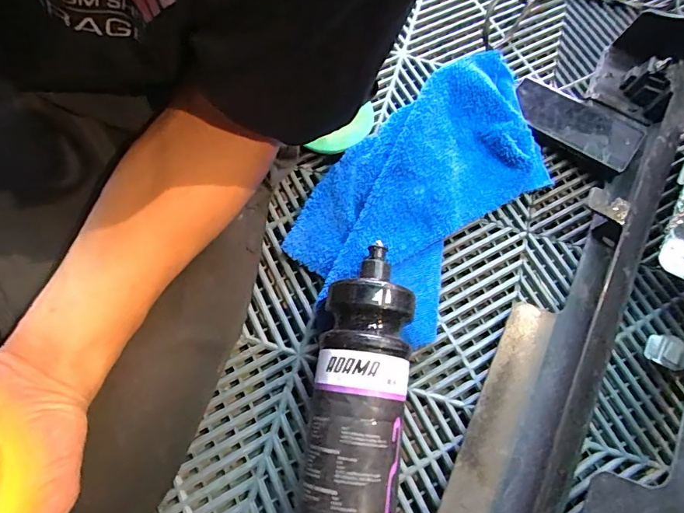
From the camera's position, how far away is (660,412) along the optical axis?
0.410 meters

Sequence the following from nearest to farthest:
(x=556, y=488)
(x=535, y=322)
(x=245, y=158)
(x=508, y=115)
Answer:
1. (x=245, y=158)
2. (x=556, y=488)
3. (x=535, y=322)
4. (x=508, y=115)

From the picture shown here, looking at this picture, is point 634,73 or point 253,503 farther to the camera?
point 634,73

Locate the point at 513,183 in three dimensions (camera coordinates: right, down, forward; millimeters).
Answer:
(196, -84, 475)

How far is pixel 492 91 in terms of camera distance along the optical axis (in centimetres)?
48.1

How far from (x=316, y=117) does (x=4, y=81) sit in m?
0.258

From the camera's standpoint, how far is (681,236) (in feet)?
1.322

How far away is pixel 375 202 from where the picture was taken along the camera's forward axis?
1.470 ft

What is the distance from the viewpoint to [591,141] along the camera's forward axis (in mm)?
485

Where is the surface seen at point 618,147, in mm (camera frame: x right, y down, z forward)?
(323, -128, 477)

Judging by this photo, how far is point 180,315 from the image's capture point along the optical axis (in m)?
0.331

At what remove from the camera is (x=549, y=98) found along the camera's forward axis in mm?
522

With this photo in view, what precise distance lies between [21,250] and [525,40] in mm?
601

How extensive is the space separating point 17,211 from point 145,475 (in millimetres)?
212

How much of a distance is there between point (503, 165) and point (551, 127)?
0.294 ft

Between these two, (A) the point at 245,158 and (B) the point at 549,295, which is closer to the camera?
(A) the point at 245,158

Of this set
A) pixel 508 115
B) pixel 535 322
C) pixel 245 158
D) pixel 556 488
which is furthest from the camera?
pixel 508 115

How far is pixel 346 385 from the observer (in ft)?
1.148

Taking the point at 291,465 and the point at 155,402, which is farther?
the point at 291,465

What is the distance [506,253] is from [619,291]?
0.117 m

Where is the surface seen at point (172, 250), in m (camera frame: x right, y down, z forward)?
(-0.114, -0.005, 0.307)

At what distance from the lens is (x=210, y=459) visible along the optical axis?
0.414 meters

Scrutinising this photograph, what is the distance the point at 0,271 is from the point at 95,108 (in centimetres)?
14.0
